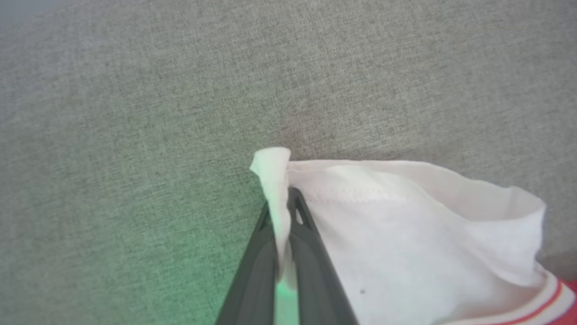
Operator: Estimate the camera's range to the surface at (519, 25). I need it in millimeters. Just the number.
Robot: 114
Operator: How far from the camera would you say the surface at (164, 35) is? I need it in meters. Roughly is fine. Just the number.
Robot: 0.11
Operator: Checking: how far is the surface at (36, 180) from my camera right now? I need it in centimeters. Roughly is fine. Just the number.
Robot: 11
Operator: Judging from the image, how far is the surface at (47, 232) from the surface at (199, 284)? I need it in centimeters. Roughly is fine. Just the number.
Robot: 9
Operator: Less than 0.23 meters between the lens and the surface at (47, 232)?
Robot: Yes
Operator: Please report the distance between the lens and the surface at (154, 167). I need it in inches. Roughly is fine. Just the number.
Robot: 5
